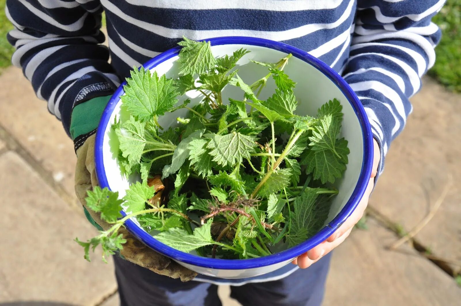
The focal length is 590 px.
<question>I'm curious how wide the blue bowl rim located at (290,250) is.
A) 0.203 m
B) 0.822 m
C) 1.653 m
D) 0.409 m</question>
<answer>A</answer>
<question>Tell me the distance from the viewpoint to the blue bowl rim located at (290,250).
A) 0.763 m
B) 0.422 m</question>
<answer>B</answer>
